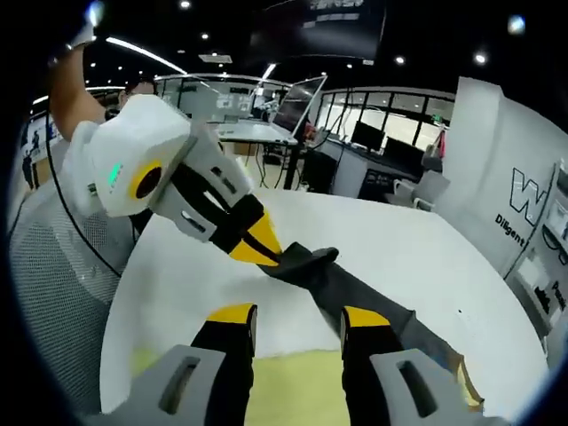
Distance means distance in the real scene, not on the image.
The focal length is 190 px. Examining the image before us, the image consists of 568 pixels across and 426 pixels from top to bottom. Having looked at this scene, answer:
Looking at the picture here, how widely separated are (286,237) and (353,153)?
80.15 inches

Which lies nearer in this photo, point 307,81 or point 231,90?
point 307,81

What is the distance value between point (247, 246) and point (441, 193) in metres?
2.090

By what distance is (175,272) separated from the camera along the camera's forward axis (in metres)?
0.213

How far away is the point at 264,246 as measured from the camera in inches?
6.77

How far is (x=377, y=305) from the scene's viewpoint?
0.241 metres

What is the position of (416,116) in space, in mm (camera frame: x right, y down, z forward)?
(2349, -2044, 2615)

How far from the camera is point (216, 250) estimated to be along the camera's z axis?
27.1 cm

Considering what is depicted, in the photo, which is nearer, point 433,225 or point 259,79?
point 433,225

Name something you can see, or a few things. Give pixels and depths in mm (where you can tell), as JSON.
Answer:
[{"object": "yellow template", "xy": [293, 386]}, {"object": "white table", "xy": [399, 240], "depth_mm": 444}]

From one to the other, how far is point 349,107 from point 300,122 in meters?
5.090

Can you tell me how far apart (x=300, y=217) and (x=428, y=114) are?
371.0cm

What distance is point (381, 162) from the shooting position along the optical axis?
1.963 meters

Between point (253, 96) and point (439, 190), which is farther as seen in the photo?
point (253, 96)

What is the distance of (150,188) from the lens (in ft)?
0.308

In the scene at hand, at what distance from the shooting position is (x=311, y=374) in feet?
0.475

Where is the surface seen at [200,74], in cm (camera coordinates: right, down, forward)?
(-263.7, -410.8, 347.3)

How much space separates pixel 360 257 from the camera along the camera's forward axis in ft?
1.120
